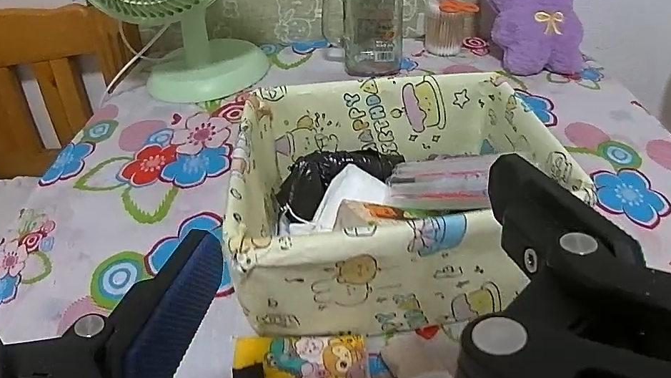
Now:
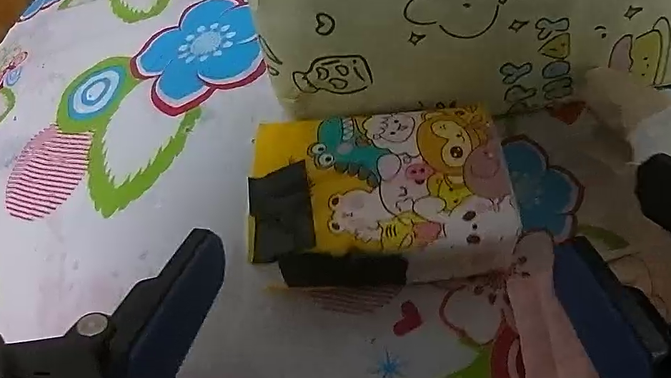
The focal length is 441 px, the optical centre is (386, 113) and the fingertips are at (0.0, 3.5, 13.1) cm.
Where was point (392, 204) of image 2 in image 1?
out of view
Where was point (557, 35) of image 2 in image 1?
[408, 301]
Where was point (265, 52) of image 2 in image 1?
[241, 305]
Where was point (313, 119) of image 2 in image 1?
[268, 336]
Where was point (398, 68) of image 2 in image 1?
[313, 319]
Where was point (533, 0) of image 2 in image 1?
[388, 289]
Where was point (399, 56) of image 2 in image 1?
[313, 314]
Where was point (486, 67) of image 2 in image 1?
[366, 316]
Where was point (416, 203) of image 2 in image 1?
out of view
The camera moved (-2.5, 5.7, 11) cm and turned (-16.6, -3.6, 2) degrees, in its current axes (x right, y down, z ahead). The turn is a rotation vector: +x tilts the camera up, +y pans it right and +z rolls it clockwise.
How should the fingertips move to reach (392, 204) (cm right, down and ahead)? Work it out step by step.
Match in image 1: out of view, so can't triangulate
Depth by eye ~ 11.6 cm
Right of the camera = (x - centre x) * depth / focal length = (392 - 386) * 11.6 / 441 = 0.2 cm
Down from the camera = (y - centre y) * depth / focal length = (204 - 113) * 11.6 / 441 = 2.4 cm
Offset = (right, down, depth) - fingertips = (0.2, 2.4, 11.6) - (0.0, 3.5, 13.1) = (0.2, -1.1, -1.5) cm
Is that point where the fingertips would close? maybe
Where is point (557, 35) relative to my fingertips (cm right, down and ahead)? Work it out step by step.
Match in image 1: (408, 301)
Lens distortion: too large to triangulate
Depth by eye ~ 13.0 cm
Right of the camera ~ 5.4 cm
Down from the camera ~ -2.4 cm
Offset = (right, down, depth) - fingertips = (5.4, -2.4, 13.0) - (0.0, 3.5, 13.1) = (5.4, -5.9, -0.1) cm
Is that point where the fingertips would close? no
